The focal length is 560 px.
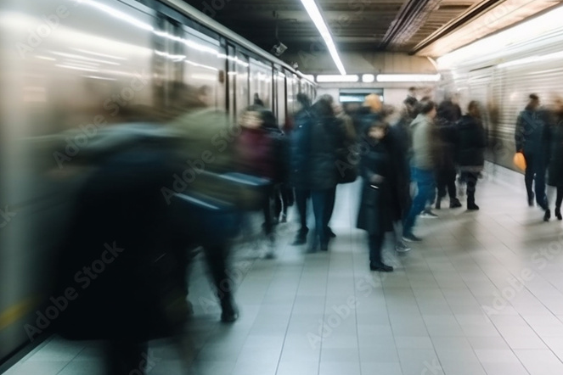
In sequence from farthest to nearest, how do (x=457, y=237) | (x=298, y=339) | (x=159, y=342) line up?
(x=457, y=237) > (x=298, y=339) > (x=159, y=342)

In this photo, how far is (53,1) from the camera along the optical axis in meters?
3.46

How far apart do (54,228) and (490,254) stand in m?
5.14

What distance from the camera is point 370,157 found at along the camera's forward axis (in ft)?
18.9

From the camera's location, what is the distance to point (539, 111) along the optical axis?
27.4 feet

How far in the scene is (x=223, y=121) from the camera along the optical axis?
128 inches

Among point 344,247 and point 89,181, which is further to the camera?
point 344,247

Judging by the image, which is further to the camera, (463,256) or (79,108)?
(463,256)

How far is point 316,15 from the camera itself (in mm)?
12116

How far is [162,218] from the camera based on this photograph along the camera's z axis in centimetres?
246

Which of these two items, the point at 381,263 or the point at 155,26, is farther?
the point at 381,263

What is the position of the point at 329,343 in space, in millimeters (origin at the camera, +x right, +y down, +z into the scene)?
(361, 1172, 4286)

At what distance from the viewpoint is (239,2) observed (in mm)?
13248

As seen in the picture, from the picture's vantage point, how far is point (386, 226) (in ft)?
19.1

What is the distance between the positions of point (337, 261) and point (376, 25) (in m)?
12.0

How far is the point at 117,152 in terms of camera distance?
2.36 metres

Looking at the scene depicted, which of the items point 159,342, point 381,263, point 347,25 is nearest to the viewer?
point 159,342

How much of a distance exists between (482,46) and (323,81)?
904cm

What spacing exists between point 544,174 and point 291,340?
579cm

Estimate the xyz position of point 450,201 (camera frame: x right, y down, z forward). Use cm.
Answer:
(302, 24, 994)

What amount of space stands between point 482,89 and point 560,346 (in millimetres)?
14167

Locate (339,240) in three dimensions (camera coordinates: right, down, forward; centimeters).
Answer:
(78, 71, 757)

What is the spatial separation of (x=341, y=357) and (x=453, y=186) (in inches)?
252
